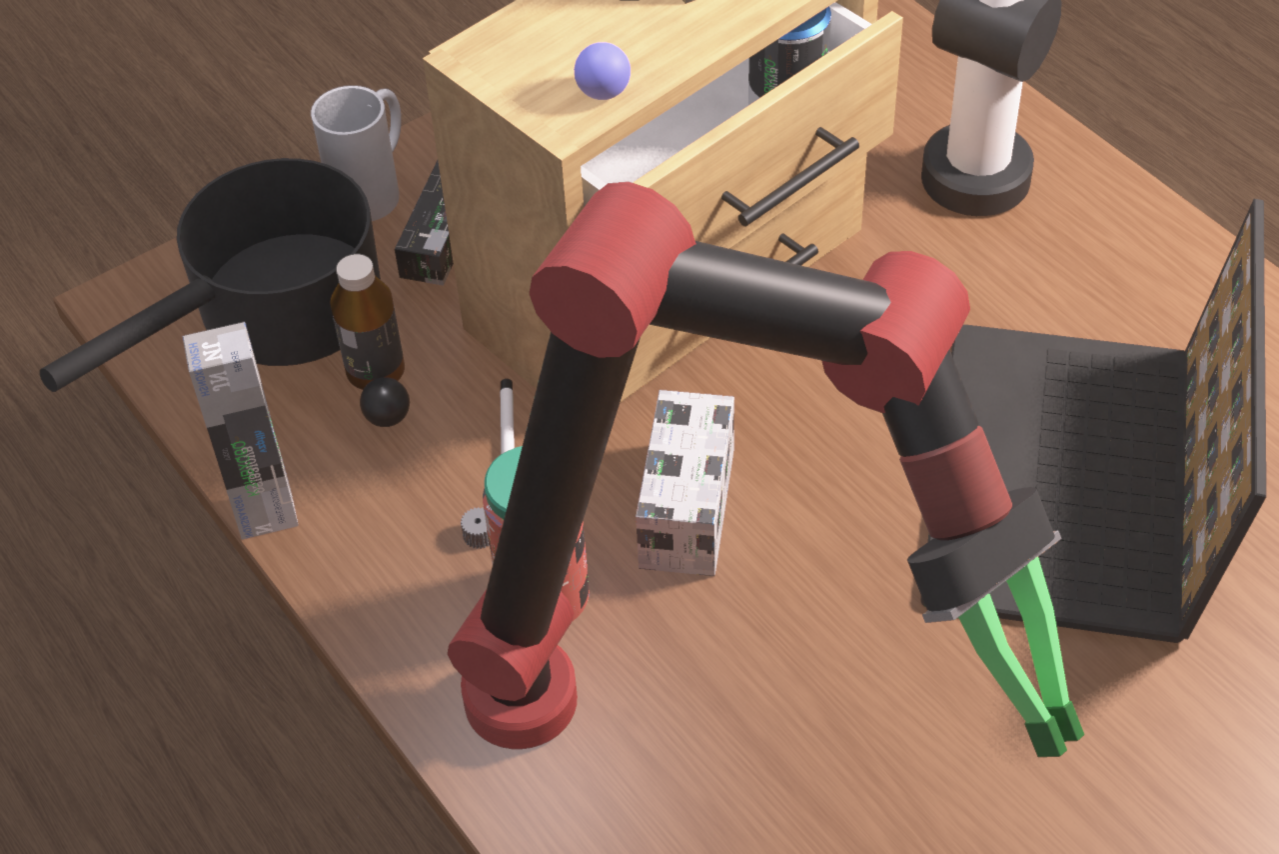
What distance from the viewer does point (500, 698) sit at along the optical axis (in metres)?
1.446

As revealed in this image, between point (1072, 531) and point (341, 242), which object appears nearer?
point (1072, 531)

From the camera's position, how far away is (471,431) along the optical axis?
1693 mm

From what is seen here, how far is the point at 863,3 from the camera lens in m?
1.620

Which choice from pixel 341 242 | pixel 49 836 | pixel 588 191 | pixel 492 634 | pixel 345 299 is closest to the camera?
pixel 492 634

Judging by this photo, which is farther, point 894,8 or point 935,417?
point 894,8

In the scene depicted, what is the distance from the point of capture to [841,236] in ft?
5.879

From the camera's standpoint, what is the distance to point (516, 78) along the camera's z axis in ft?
4.970

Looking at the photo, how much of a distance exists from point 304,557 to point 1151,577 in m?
0.682

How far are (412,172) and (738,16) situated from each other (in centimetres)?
46.7

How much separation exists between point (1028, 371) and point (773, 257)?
0.793ft

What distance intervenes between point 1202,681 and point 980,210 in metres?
0.522

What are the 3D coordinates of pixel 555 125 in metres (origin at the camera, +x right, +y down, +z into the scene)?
(-0.063, -0.226, 1.479)

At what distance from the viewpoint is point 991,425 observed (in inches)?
65.47

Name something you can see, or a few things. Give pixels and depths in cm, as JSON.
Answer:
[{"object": "laptop", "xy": [1133, 453], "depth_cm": 163.7}, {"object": "ball", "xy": [385, 402], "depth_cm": 166.8}]

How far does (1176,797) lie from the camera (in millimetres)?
1446

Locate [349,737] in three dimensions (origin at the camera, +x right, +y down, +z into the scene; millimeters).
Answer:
(-383, 409, 2600)

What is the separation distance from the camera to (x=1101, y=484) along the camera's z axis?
1618mm
